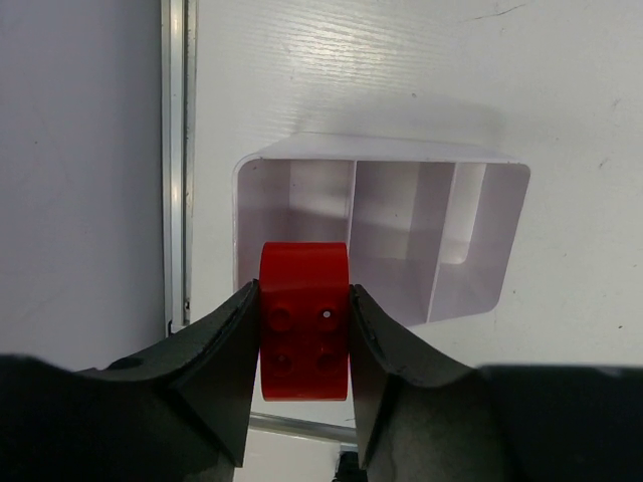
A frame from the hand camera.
Prompt: Reading the scene right to left like a line of text, which comes first, the red lego at (304, 321) or the metal rail at (175, 151)?
Response: the red lego

Prompt: Sorting detections by x ascending, would the metal rail at (175, 151) come after or before an object sitting exactly at the image centre?
Response: before

Prompt: In a nearest-first ordering of the red lego at (304, 321) and the metal rail at (175, 151) by distance from the camera, would placing the metal rail at (175, 151) second be correct or wrong?
Response: correct

Prompt: Moving straight at a fixed speed, which of the metal rail at (175, 151) or the red lego at (304, 321) would take the camera fewer seconds to touch?
Response: the red lego

